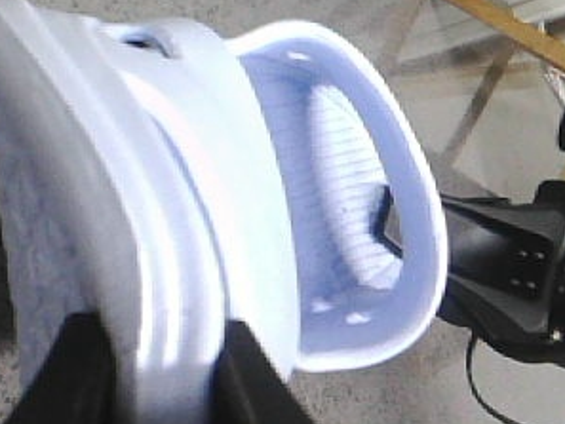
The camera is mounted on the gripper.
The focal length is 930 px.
Please report the distance between the lens and pixel column 50, row 191.

Maybe 11 centimeters.

Depth-wise, which is further back, pixel column 63, row 177 or pixel column 240, row 255?

Pixel column 240, row 255 is the farther one.

Pixel column 259, row 305 is how far from the camera?

The depth is 15 centimeters.

Of pixel column 189, row 191 and pixel column 259, row 2, which has the smaller depth?

Pixel column 189, row 191 is closest.

What's the camera depth reading for pixel column 381, row 305?

32 centimeters, roughly.

What is the direct line distance between pixel column 381, row 305 and pixel column 63, row 177?

roughly 23 centimeters

